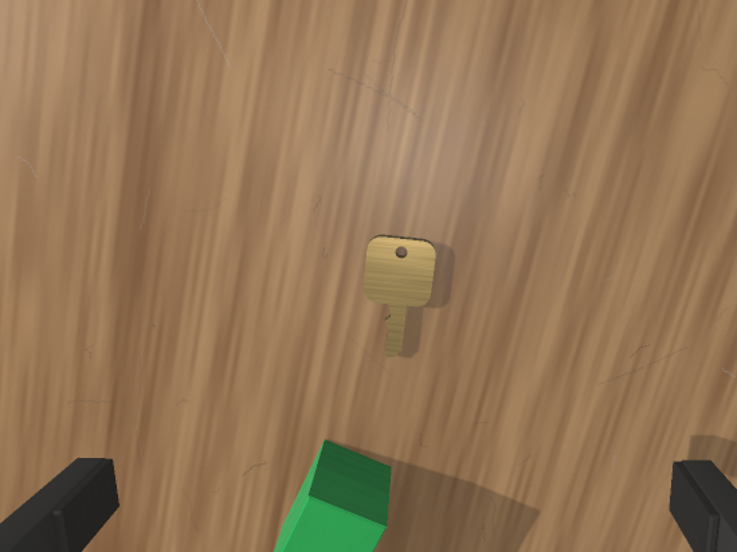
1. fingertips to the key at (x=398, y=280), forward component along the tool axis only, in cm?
about 8.5 centimetres
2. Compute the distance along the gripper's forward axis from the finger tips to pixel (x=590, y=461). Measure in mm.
about 91 millimetres
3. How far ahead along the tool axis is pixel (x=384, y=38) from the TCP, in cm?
about 8.8 centimetres
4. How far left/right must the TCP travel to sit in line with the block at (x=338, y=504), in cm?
2.2 centimetres left
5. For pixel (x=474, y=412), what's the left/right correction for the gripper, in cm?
2.1 centimetres right
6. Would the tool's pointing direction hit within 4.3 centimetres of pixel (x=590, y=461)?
no
